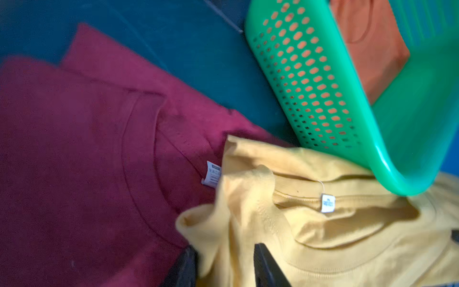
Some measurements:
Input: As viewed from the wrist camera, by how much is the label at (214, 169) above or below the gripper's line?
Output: 0.008 m up
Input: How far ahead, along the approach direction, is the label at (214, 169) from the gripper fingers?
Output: approximately 0.056 m
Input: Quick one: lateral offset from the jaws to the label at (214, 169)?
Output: 0.012 m to the left
